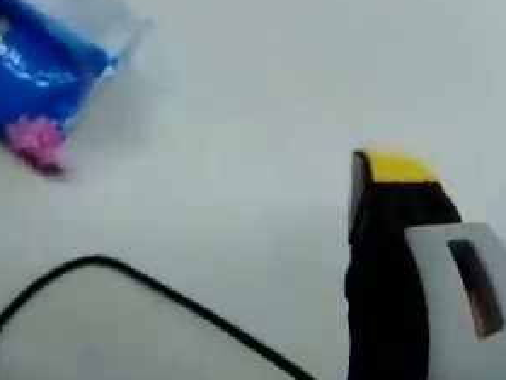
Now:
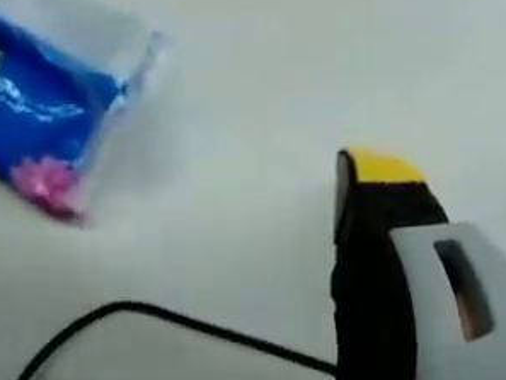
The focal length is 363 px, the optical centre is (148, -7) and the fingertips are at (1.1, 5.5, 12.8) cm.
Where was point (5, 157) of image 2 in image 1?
[3, 116]
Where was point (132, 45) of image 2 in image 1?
[124, 25]
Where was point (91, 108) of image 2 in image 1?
[83, 76]
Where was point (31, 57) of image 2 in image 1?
[35, 29]
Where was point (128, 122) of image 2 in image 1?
[115, 90]
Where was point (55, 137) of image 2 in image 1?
[49, 101]
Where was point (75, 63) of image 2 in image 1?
[73, 37]
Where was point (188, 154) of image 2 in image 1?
[164, 124]
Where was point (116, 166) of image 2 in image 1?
[101, 127]
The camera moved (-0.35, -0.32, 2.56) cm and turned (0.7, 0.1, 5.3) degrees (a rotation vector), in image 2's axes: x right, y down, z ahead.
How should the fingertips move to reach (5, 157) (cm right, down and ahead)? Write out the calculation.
Match in image 1: (3, 116)
Lens distortion: too large to triangulate
Depth ≈ 15.3 cm
Right of the camera ≈ -6.9 cm
Down from the camera ≈ 7.9 cm
From the fingertips = (right, down, depth) − fingertips = (-6.9, 7.9, 15.3) − (1.1, 5.5, 12.8) = (-8.0, 2.4, 2.5) cm
Would the fingertips close on that exact spot? no
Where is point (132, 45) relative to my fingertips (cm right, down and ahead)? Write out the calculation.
Match in image 1: (124, 25)
Lens distortion: small
With the camera's turn undone = (124, 25) rotated by (-0.7, -0.1, -5.3) degrees = (127, 32)
Shift in y = 32 − 45 = -13 px
Pixels from centre = 32 − (-7) = 39 px
Depth = (focal length × move down − pixels from centre × move ahead) / shift = (363 × (-0.32) − 39 × 2.56) / (-13) = (-116.16 − 99.84) / (-13) = -216 / (-13) = 16.6 cm
Right of the camera = (x − centre x) × depth / focal length = (132 − 148) × 16.6 / 363 = -0.7 cm
Down from the camera = (y − centre y) × depth / focal length = (45 − (-7)) × 16.6 / 363 = 2.4 cm
From the fingertips = (right, down, depth) − fingertips = (-0.7, 2.4, 16.6) − (1.1, 5.5, 12.8) = (-1.8, -3.1, 3.8) cm
Would the fingertips close on that exact spot? no
